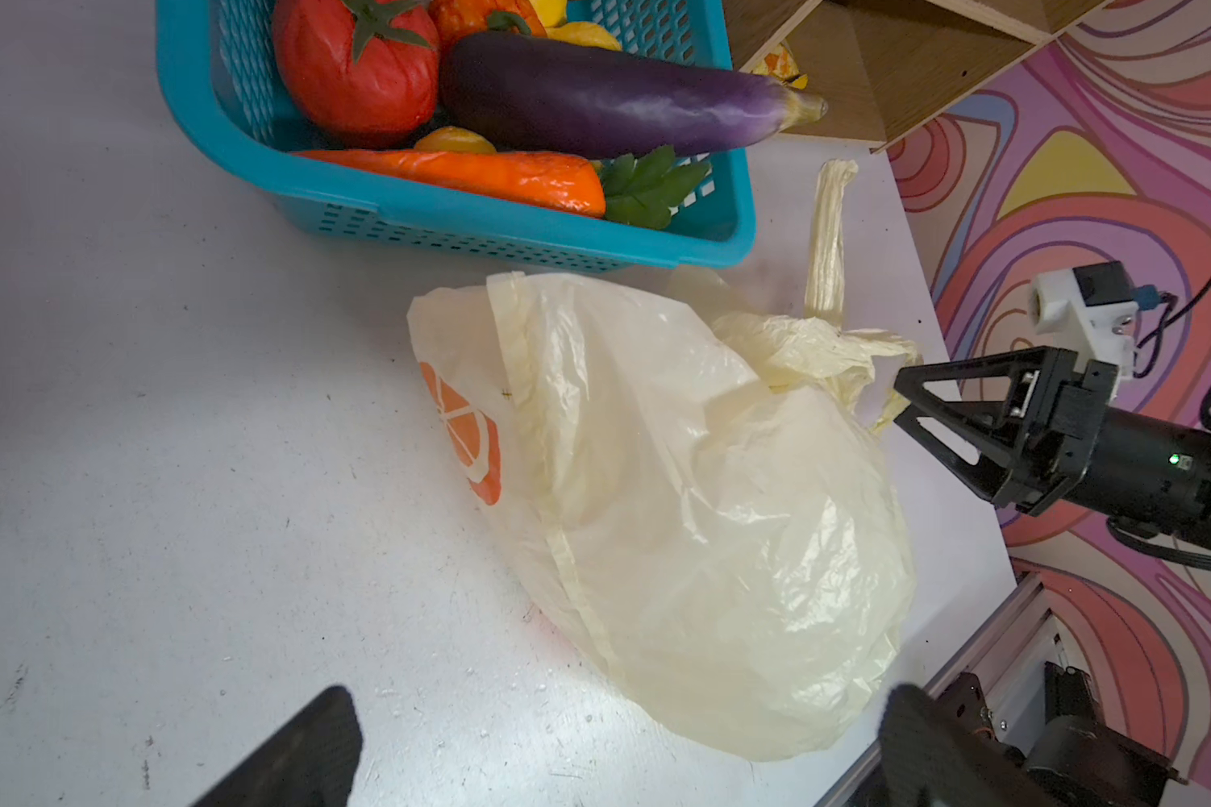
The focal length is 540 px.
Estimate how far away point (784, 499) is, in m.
0.193
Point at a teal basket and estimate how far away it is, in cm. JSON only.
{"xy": [654, 2], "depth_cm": 35.7}
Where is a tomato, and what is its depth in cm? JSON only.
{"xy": [353, 35], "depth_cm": 24.5}
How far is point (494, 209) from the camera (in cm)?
22.0
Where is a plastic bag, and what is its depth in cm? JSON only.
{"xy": [719, 388], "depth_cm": 19.5}
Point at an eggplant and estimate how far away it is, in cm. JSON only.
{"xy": [547, 95], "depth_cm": 26.8}
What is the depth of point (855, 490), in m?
0.208
